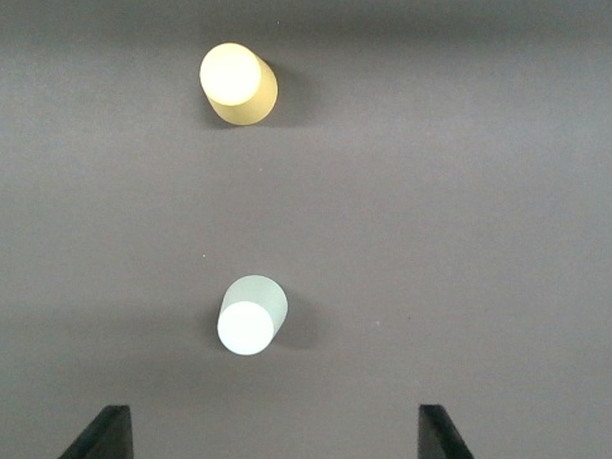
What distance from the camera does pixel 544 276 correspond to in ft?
1.832

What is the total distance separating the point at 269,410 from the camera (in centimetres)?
58.3

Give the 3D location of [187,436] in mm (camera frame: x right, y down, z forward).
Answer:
(-147, 256, 588)

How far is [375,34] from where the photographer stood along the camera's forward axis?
21.03 inches

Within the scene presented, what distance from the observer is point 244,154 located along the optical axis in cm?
55.0

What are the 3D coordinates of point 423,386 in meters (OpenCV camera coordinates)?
(0.140, 0.187, 0.576)

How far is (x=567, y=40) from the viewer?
1.740 ft

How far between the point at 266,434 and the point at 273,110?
385 millimetres

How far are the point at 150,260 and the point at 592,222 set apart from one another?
19.86 inches

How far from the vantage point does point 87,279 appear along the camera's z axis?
0.569 m

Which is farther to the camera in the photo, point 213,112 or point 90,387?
point 90,387

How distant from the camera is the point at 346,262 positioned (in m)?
0.562

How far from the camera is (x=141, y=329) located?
1.885 ft

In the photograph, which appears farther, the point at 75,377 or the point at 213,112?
the point at 75,377

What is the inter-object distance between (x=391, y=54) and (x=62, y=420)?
1.917ft

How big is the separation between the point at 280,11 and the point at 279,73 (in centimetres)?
6.4

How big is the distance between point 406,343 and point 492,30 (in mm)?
358

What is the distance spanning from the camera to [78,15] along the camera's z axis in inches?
21.17

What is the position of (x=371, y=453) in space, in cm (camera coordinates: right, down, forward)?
(8.0, 27.4, 58.6)

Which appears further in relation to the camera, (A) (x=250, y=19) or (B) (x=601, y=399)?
(B) (x=601, y=399)

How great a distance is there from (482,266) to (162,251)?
14.53 inches
